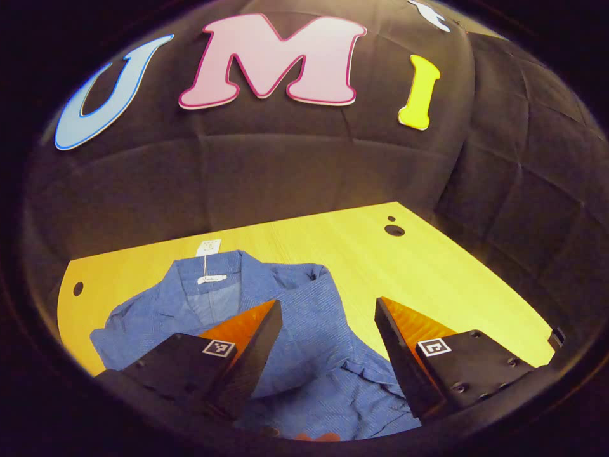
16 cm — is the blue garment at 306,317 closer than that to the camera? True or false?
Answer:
false
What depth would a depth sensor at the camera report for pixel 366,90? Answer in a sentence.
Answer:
The camera is separated from pixel 366,90 by 33.5 cm.
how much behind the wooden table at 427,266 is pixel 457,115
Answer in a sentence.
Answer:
Along the depth axis, pixel 457,115 lies beyond the wooden table at 427,266 by 8.1 cm.
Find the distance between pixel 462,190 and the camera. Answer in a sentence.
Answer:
Measured from the camera, pixel 462,190 is 61.2 cm away.
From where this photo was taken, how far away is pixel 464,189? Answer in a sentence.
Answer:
Pixel 464,189 appears at a camera distance of 60.3 cm.
